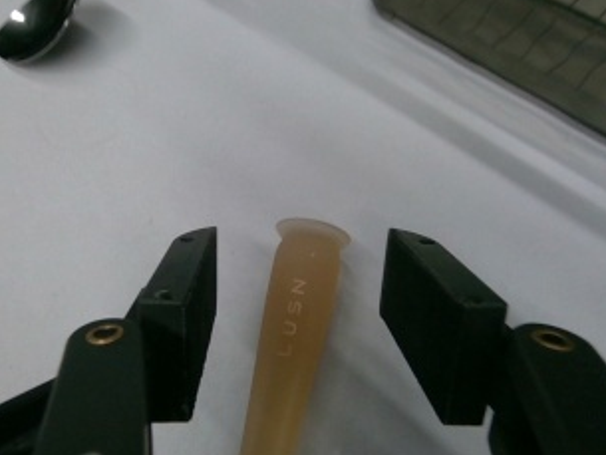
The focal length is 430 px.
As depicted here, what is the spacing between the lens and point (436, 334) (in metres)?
0.077

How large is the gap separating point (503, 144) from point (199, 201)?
0.322 ft

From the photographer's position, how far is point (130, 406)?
49 millimetres

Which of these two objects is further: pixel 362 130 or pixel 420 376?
pixel 362 130

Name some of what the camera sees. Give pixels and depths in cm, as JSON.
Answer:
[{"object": "amber translucent utensil handle", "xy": [289, 348], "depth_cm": 10.6}]

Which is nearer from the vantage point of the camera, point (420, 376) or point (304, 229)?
point (420, 376)

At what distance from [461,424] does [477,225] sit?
70 mm

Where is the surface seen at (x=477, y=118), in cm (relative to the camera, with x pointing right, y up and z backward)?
(5.7, 3.6, -14.8)

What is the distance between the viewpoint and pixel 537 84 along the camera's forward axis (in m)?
0.147

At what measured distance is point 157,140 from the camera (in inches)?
5.75

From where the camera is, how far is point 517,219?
133 mm

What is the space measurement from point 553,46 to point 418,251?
0.299 feet

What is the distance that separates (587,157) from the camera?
0.463 ft

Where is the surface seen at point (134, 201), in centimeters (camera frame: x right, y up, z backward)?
(-5.5, 0.8, -13.6)

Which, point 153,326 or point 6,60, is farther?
point 6,60

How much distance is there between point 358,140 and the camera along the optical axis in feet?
0.475

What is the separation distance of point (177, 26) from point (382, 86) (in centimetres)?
8.4

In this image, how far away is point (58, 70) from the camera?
0.160 metres
